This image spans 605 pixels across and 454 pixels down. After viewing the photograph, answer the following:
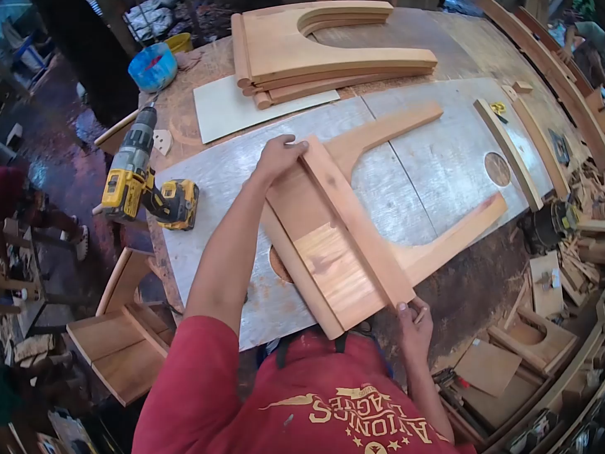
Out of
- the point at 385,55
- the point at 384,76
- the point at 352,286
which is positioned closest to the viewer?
the point at 352,286

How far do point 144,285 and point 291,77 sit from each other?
1.518 meters

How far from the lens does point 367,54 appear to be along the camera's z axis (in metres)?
0.541

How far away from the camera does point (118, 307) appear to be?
90.1 centimetres

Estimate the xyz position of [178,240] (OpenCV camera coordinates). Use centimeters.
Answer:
(-29.6, 3.1, 55.9)

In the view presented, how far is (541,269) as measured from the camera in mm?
1306

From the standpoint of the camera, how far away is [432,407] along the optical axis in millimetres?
334

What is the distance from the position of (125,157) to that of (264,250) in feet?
1.103

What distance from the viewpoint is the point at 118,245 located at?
5.270 feet

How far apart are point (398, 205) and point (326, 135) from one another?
0.792 feet

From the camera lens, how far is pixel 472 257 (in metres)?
1.373

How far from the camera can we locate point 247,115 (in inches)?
24.39

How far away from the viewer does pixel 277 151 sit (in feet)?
1.538

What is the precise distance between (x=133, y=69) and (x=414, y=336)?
1.064m

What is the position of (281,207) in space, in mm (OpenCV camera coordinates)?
(-43, -42, 537)

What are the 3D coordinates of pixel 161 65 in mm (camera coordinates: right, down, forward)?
(-454, -507, 598)

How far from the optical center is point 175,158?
0.607 m

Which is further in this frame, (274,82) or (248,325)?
(274,82)

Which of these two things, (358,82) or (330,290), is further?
(358,82)

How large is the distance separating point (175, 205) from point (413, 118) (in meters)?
0.623

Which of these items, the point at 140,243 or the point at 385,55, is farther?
the point at 140,243

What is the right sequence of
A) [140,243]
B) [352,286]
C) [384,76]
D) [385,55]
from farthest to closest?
[140,243]
[384,76]
[385,55]
[352,286]

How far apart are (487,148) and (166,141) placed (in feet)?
3.081
